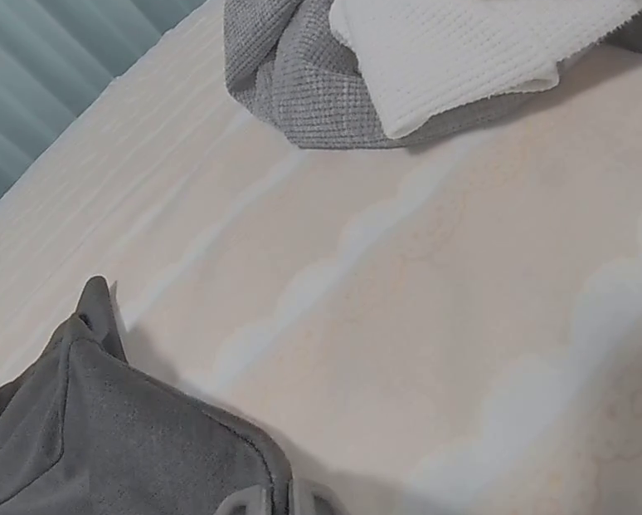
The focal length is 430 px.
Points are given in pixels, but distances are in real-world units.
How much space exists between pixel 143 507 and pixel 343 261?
0.099 metres

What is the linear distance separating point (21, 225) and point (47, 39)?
2.752ft

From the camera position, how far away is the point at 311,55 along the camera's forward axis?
0.595 feet

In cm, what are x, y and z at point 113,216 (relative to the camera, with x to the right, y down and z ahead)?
(-15.6, -3.2, 30.0)

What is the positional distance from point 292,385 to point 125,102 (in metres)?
0.627

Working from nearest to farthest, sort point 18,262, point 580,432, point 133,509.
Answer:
point 580,432 < point 133,509 < point 18,262

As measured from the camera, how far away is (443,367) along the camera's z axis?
0.343 feet

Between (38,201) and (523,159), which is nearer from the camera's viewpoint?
(523,159)

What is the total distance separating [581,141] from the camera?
12.3 centimetres

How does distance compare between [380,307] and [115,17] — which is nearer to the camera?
[380,307]

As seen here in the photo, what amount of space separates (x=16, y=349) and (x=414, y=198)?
11.30 inches

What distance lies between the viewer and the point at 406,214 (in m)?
0.144

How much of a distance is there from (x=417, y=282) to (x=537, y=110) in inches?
3.05

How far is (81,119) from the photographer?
2.801 feet

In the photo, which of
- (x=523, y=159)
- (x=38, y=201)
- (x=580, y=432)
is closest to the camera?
(x=580, y=432)

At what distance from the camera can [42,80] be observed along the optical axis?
106.1 cm

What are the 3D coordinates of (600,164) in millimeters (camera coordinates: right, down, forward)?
(83, -27, 115)

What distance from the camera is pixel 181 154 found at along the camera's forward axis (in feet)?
0.981

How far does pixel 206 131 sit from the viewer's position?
0.298 metres

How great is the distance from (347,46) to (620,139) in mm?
119

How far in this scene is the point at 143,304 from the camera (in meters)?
0.196

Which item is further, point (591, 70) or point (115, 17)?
point (115, 17)

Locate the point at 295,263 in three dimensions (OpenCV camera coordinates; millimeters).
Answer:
(-9, 2, 157)
